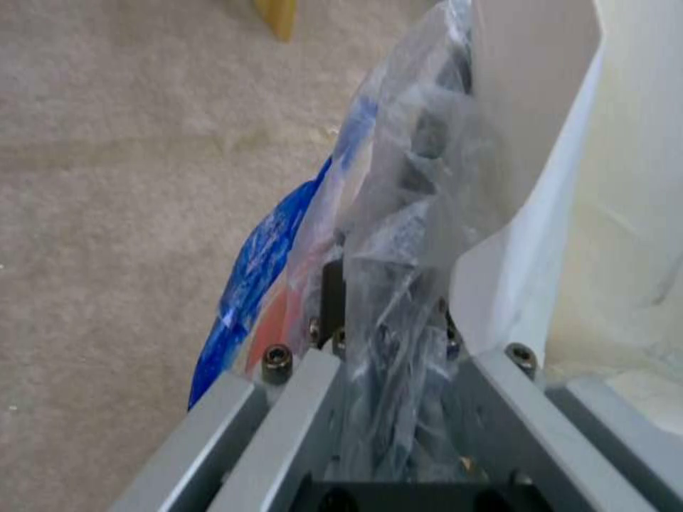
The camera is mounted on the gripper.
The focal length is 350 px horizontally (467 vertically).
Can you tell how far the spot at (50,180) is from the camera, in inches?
Roughly 17.5 inches
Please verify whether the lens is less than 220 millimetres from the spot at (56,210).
No
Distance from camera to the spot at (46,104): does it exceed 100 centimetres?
No
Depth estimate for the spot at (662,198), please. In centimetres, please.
Roughly 15.5 centimetres
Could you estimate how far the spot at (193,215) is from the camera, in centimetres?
Roughly 49.7 centimetres
